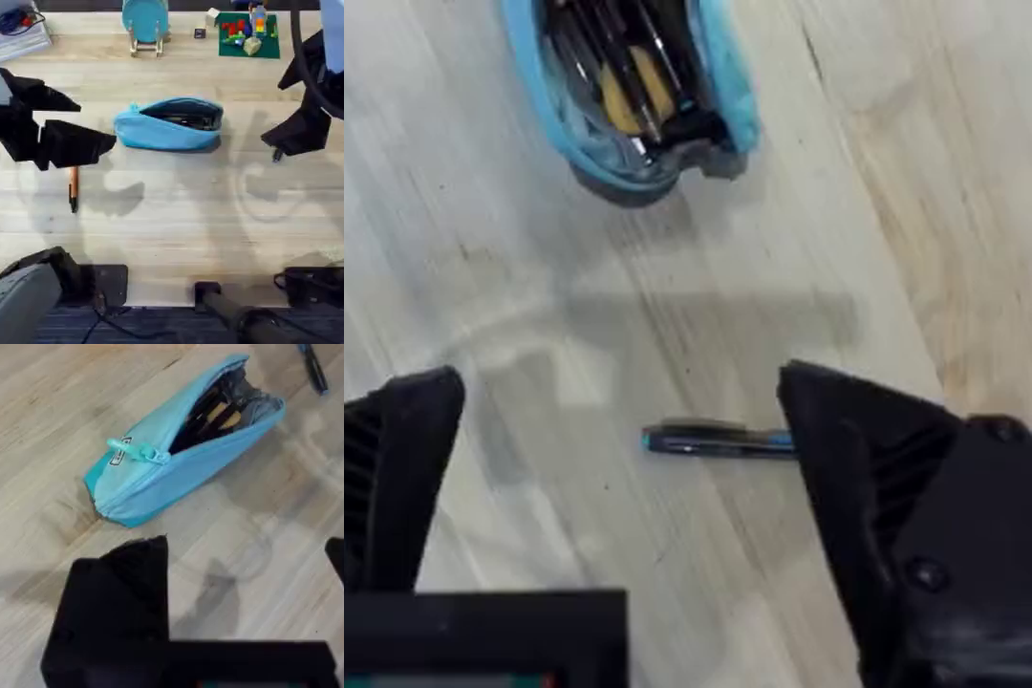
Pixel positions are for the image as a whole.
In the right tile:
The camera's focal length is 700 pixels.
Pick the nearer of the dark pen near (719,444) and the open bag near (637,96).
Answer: The open bag.
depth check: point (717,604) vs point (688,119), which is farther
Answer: Point (717,604).
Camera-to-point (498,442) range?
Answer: 37.7 cm.
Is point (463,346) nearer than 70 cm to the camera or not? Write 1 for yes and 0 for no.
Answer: 1
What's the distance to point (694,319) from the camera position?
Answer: 38.2 cm.
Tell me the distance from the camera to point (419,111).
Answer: 35.0 cm.
